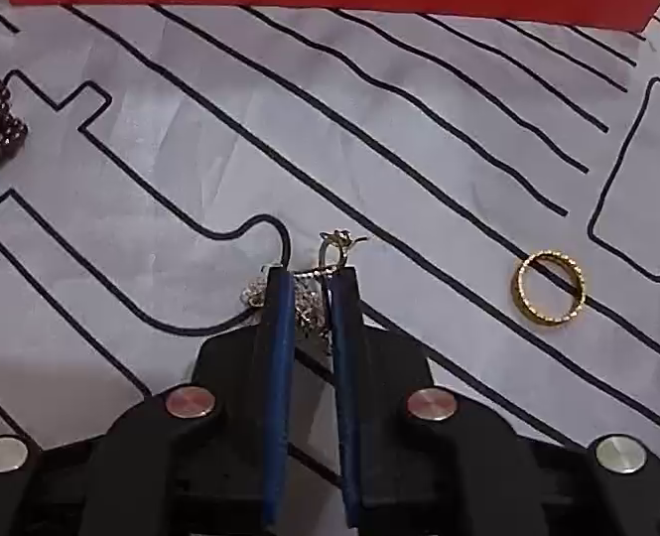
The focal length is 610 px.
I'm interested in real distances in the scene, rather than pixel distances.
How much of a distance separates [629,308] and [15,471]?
149mm

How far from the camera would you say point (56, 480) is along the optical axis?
0.075 metres

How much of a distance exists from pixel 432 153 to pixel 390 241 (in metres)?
0.030

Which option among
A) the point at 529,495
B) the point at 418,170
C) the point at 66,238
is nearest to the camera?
the point at 529,495

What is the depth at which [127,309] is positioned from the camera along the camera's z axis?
13.5cm

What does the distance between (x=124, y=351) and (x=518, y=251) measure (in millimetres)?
101

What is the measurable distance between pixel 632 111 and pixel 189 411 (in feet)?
0.556

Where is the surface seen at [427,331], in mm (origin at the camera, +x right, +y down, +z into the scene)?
(23, 15, 145)

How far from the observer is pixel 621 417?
0.470ft

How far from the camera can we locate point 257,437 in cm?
8.3

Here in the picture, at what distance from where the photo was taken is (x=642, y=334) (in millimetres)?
152

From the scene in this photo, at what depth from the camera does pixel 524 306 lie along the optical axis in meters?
0.149

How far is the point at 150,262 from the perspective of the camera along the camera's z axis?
141 mm

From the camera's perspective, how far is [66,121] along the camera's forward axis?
15.0cm

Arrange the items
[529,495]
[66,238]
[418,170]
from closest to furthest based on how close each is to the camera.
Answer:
1. [529,495]
2. [66,238]
3. [418,170]

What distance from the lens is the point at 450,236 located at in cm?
15.5

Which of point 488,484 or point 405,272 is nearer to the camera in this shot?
point 488,484

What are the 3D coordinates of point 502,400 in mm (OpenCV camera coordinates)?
(41, 33, 142)

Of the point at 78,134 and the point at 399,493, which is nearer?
the point at 399,493

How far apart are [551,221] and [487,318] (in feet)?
0.114

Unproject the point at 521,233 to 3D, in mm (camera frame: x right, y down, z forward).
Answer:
(51, -8, 158)

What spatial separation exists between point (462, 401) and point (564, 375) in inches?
2.83

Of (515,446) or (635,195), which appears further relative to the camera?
(635,195)
